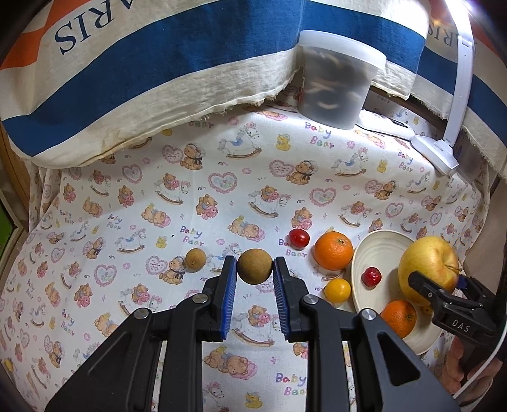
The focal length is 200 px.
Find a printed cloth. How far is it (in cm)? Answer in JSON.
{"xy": [133, 203], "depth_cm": 25.6}
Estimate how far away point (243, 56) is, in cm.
12.3
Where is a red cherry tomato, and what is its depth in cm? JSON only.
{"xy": [298, 238], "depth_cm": 24.1}
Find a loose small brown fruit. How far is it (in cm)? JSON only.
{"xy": [195, 259], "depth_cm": 20.2}
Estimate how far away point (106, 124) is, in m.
0.14
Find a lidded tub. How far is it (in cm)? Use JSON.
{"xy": [337, 86], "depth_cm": 16.0}
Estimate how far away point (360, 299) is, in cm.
19.2
